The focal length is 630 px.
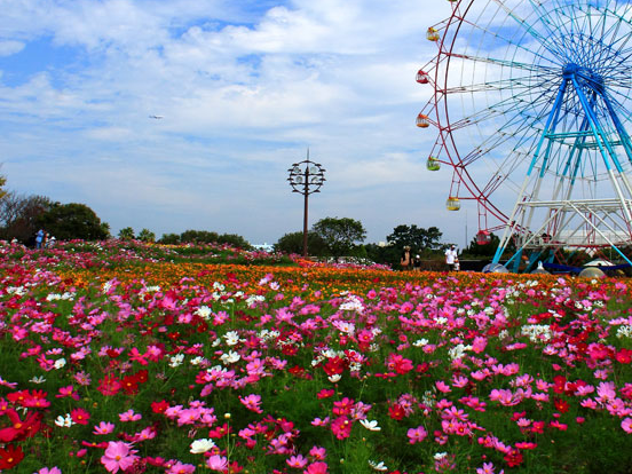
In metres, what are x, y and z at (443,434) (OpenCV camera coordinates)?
(0.65, 1.00, 3.19)

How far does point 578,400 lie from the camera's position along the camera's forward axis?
3.62m

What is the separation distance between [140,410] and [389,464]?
1491mm

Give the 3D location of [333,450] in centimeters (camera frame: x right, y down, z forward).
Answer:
(10, 110, 335)

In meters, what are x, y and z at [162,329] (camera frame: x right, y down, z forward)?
(-1.09, 0.66, 4.71)

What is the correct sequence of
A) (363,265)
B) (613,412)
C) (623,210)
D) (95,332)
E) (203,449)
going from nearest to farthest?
(203,449)
(613,412)
(95,332)
(623,210)
(363,265)

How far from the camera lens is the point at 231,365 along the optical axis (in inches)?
166

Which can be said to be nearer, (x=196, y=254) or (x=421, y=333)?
(x=421, y=333)

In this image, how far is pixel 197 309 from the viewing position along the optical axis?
4.94 metres

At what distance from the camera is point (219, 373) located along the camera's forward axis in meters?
3.70

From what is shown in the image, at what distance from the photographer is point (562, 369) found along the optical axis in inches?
158

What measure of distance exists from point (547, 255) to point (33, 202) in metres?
34.4

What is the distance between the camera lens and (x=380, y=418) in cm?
364

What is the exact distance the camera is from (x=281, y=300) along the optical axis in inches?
231

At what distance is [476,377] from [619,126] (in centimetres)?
1780

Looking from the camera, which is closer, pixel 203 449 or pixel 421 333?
pixel 203 449

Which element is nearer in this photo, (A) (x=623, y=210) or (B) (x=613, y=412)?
(B) (x=613, y=412)

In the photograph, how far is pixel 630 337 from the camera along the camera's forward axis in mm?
4223

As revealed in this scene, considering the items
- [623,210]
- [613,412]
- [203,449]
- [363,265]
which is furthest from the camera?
[363,265]

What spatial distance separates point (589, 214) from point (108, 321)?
679 inches

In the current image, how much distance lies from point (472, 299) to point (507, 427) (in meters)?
2.54

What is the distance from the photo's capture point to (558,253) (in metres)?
24.1

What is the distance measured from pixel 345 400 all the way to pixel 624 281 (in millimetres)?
7271
